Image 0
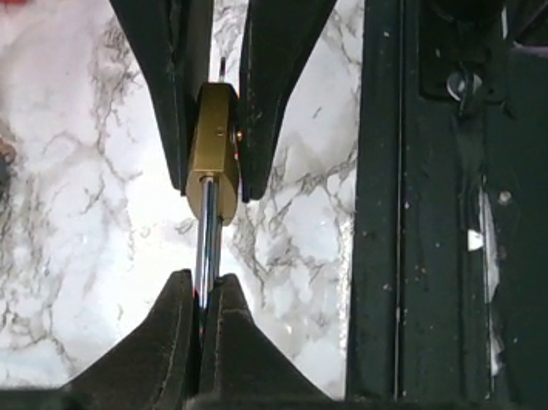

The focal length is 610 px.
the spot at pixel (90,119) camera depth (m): 0.462
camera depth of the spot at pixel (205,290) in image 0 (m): 0.131
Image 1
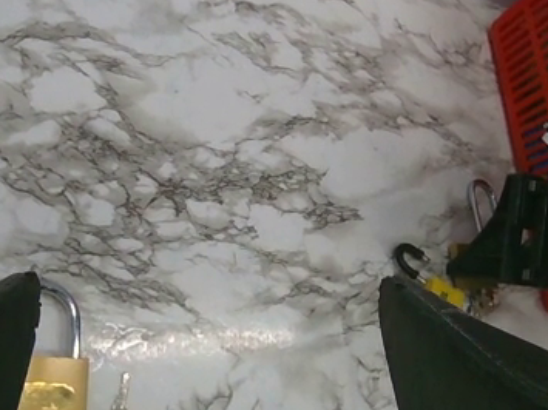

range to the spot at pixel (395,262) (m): 0.590
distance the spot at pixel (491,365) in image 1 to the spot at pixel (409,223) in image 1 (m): 0.537
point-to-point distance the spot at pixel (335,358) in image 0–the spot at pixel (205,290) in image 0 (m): 0.301
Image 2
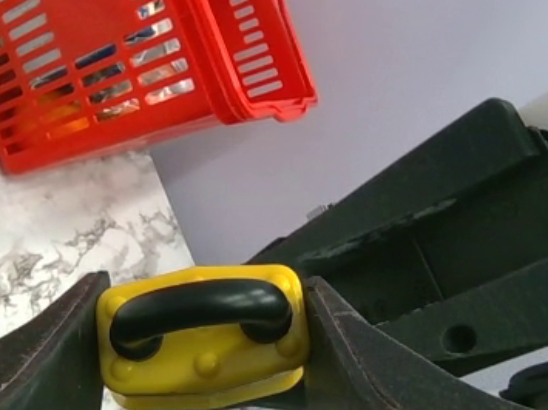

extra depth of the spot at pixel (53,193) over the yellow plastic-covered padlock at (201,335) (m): 0.458
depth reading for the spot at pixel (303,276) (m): 0.192
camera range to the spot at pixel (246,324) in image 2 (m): 0.123
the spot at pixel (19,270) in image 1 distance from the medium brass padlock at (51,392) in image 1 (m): 0.088
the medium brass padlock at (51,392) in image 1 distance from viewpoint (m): 0.369
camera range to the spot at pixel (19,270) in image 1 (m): 0.404
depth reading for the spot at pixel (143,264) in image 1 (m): 0.448
